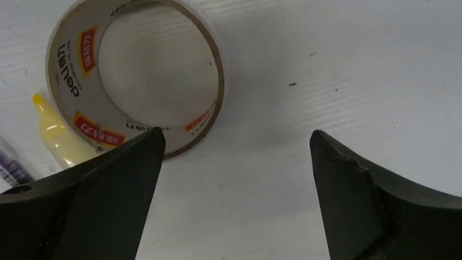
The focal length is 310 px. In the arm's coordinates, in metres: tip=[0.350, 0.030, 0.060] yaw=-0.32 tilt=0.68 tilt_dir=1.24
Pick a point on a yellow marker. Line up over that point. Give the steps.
Yellow marker: pixel (70, 150)
Going straight down, the gripper lands at: (239, 114)
Error right in the image ~ -0.102 m
Error up in the image ~ -0.019 m
Image right, in the arm's axes = (cos(yaw), sin(yaw)) = (cos(-0.32), sin(-0.32)) = (0.949, -0.315)
Image up, in the arm's axes = (-sin(yaw), cos(yaw)) = (0.315, 0.949)
Move = error right * image right + error up * image up = -0.102 * (0.949, -0.315) + (-0.019) * (0.315, 0.949) = (-0.103, 0.014) m
New position = tip + move = (0.350, 0.030) + (-0.103, 0.014) = (0.247, 0.044) m
Length of the move = sqrt((-0.103)**2 + 0.014**2) = 0.104 m
Lined up before the move (within 0.02 m)? 0.104 >= 0.02, so no
